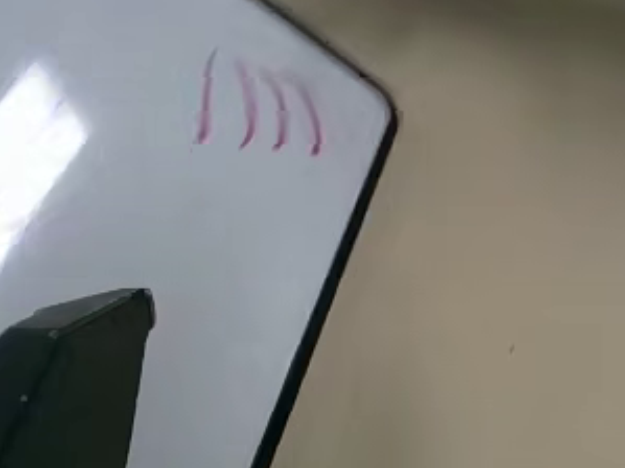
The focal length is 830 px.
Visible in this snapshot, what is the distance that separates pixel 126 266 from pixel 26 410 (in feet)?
0.472

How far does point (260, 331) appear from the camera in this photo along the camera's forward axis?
22.3cm

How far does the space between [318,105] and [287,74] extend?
1.4 centimetres

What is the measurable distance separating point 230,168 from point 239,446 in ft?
0.263

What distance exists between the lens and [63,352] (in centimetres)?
7.6

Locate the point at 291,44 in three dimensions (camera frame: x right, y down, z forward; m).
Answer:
(-0.007, -0.063, 0.279)

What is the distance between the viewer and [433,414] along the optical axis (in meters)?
0.220

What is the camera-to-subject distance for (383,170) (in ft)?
0.929

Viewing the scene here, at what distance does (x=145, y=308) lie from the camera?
10.5cm

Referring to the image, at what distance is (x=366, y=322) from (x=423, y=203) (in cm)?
5.2

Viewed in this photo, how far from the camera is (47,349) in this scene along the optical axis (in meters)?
0.075

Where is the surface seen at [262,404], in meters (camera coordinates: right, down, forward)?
(-0.013, 0.044, 0.214)

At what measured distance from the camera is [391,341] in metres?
0.237

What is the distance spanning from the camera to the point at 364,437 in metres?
0.216

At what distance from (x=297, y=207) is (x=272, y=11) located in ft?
0.247

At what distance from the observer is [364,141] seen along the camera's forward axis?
277mm

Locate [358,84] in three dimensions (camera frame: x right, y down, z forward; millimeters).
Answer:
(16, -52, 289)
